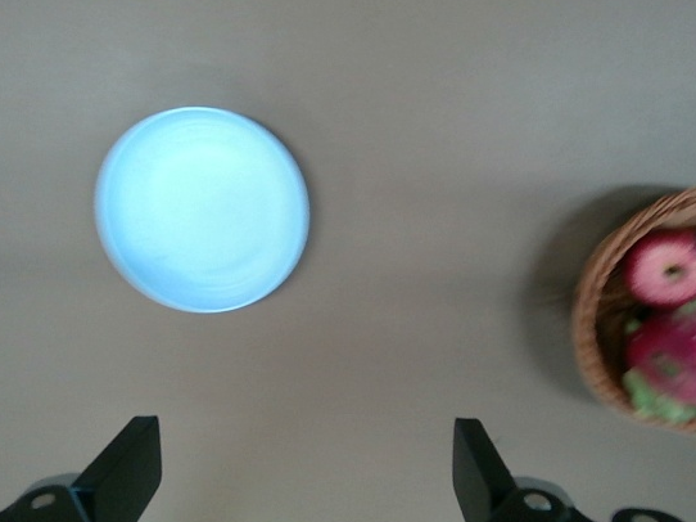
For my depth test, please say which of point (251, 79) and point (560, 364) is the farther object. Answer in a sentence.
My answer is point (560, 364).
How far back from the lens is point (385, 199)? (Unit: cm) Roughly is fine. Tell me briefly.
About 50 centimetres.
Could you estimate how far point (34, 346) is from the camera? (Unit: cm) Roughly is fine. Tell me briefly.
53 centimetres or so.
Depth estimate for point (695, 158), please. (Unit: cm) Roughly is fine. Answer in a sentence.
It's roughly 50 centimetres from the lens.
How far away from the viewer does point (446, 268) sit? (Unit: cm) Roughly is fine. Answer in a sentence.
It's 52 centimetres away.
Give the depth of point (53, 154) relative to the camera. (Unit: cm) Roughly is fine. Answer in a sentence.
It's roughly 48 centimetres from the lens.
